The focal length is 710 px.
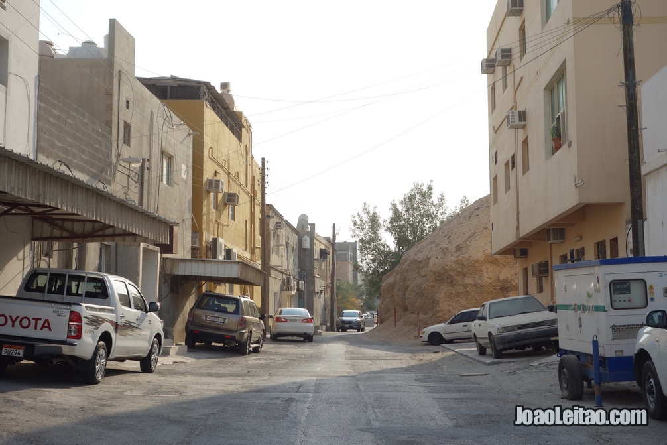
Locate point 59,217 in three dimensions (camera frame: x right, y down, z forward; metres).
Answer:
(-5.98, -0.10, 15.52)

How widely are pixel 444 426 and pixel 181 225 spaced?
2156 cm

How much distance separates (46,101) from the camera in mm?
17094

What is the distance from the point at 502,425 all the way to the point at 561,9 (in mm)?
12724

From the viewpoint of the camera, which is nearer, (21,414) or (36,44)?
(21,414)

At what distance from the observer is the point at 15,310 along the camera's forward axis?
11523 millimetres

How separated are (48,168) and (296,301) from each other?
58308 millimetres

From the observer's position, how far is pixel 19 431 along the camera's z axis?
7605 mm

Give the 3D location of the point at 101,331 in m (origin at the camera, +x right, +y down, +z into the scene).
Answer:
(-4.05, 1.90, 12.43)

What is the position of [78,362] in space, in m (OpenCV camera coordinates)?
(-4.28, 2.35, 11.95)

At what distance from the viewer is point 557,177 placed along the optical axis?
61.5ft

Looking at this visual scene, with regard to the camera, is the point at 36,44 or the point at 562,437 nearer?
the point at 562,437

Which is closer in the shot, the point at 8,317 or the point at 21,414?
the point at 21,414

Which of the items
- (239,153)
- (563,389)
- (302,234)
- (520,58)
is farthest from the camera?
(302,234)

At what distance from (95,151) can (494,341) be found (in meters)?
12.3

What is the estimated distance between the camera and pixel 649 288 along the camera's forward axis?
10320 mm

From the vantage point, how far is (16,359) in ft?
38.0

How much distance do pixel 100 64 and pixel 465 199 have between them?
49.2m

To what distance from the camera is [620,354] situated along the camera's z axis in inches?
409

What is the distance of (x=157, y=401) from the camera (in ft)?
34.0

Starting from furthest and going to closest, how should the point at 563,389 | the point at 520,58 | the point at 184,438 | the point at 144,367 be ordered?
the point at 520,58 > the point at 144,367 > the point at 563,389 > the point at 184,438

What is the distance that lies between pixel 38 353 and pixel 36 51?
28.0 ft

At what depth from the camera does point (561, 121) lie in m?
19.0
